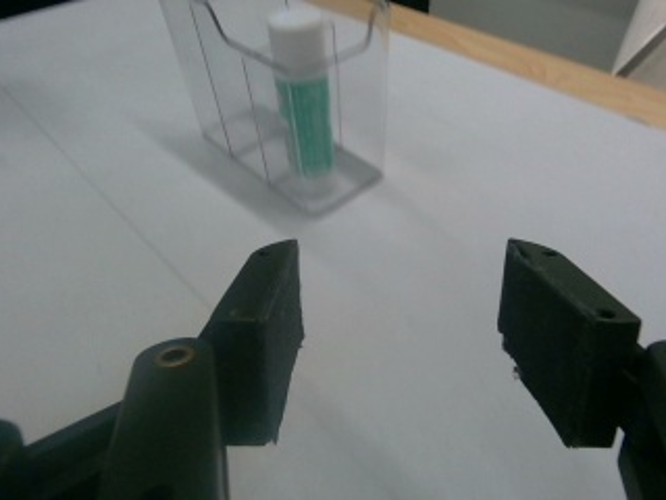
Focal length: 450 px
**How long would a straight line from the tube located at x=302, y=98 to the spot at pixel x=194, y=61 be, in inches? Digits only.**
3.7

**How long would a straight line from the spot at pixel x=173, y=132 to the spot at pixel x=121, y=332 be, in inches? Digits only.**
6.6

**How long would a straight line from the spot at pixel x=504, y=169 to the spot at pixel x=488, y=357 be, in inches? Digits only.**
5.3

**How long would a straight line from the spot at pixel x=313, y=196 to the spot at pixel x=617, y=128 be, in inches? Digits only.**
8.6

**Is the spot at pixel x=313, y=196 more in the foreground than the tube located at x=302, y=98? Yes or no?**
no

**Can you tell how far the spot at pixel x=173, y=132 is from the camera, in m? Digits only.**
0.330

